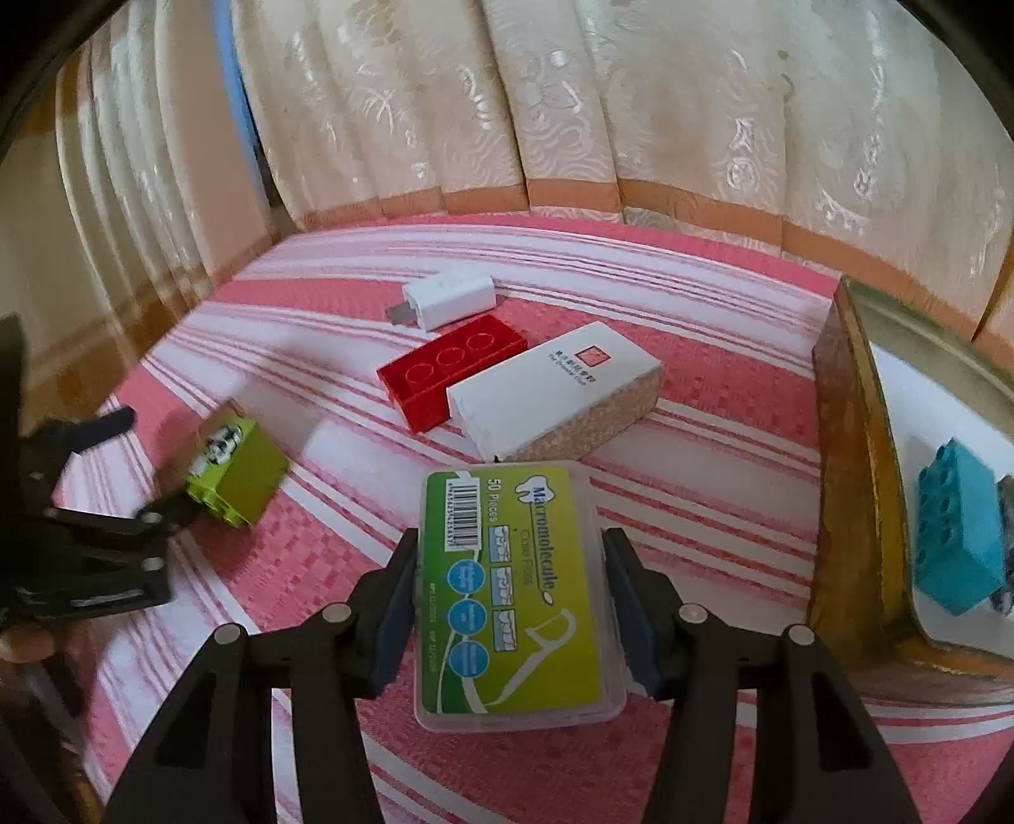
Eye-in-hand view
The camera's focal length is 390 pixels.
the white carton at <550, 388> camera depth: 14 centimeters
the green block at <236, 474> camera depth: 14 centimeters
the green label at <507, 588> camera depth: 9 centimeters
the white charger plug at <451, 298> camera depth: 21 centimeters
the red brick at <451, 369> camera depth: 17 centimeters
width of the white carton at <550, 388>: 5 centimeters
